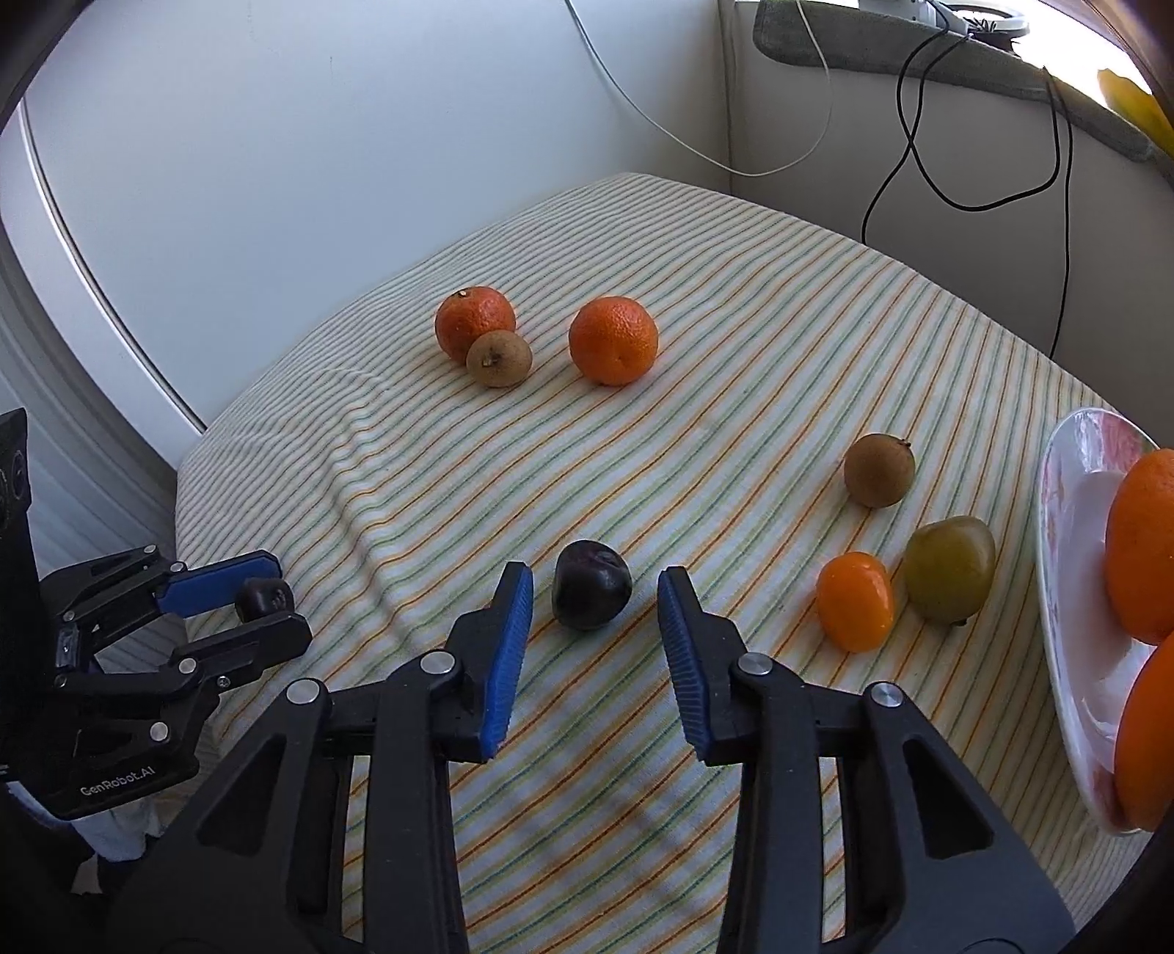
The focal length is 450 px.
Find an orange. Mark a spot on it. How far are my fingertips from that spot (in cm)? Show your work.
Where the fingertips would meet: at (594, 588), depth ≈ 12.9 cm
Orange: at (613, 336), depth ≈ 17.1 cm
Ahead = object depth - fingertip depth = 17.1 - 12.9 = 4.2 cm
Right of the fingertips ≈ 0.8 cm
Down from the fingertips ≈ -8.6 cm
Straight-line distance = √(ahead² + right² + down²) = √(4.2² + 0.8² + (-8.6)²) = 9.6 cm
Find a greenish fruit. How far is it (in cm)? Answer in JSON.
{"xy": [952, 555], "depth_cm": 9.5}
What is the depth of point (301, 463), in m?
0.188
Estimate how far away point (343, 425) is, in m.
0.196
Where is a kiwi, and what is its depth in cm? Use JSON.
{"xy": [878, 465], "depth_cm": 12.3}
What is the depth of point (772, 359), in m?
0.183
